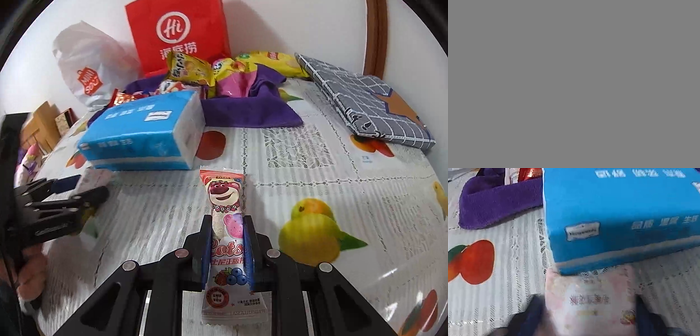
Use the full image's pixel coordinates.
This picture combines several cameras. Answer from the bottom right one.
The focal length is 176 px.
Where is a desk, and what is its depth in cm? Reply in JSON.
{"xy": [490, 312], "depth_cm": 11.7}
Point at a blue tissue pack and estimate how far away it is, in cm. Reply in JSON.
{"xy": [627, 209], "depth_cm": 9.8}
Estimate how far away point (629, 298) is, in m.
0.109
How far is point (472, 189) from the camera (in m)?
0.159
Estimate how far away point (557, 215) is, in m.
0.095
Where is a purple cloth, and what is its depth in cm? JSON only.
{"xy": [498, 203], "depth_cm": 15.6}
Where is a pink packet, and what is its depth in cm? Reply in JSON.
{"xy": [589, 309], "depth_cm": 10.3}
